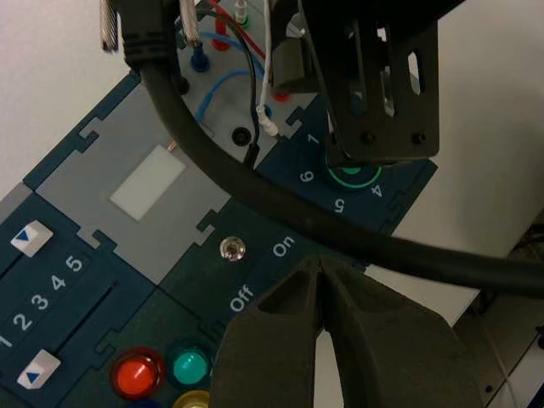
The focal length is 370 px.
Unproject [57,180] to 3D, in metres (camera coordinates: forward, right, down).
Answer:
(0.246, -0.138, -0.015)

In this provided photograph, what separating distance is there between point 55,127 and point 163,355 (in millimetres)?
222

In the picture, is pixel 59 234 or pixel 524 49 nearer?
pixel 59 234

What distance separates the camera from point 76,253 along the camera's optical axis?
242 millimetres

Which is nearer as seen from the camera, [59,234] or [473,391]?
[473,391]

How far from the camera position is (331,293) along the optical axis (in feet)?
0.371

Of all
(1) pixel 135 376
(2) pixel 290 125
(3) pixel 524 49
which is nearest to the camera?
(1) pixel 135 376

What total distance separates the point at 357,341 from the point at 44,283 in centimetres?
22.3

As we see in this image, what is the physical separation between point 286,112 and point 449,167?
207 mm

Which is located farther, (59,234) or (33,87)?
(33,87)

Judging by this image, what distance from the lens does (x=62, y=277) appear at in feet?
0.785

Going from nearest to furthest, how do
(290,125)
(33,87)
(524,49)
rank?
(290,125)
(33,87)
(524,49)

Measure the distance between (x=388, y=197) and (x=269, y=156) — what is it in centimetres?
9.5

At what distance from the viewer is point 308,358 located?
0.233 ft

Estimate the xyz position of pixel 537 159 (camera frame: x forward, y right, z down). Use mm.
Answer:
(391, 297, -50)

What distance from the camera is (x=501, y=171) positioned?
0.383 metres

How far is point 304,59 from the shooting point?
0.168 m

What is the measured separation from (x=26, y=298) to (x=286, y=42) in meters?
0.217

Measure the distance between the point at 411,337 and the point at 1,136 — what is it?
37.0 centimetres

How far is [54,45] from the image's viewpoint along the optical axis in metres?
0.339

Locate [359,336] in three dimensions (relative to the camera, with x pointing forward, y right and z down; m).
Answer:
(0.084, 0.020, 0.031)

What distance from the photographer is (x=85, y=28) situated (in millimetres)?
344

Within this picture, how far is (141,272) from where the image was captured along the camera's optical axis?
0.246 meters
